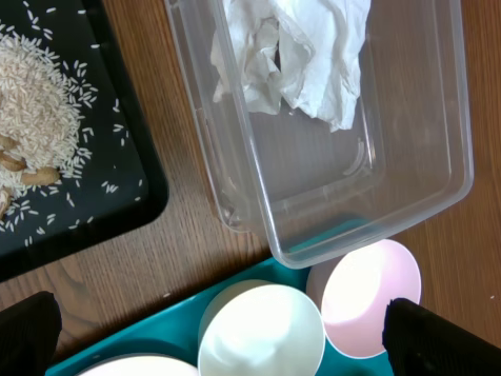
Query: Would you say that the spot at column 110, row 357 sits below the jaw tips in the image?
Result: yep
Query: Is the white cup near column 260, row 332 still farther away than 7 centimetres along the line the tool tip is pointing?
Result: yep
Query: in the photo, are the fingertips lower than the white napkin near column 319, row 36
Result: yep
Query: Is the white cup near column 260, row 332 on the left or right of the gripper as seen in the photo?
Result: right
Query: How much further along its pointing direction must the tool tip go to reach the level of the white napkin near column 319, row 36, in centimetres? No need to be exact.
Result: approximately 20 centimetres
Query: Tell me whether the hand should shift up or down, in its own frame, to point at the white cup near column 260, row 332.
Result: down
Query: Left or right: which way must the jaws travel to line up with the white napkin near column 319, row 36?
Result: right
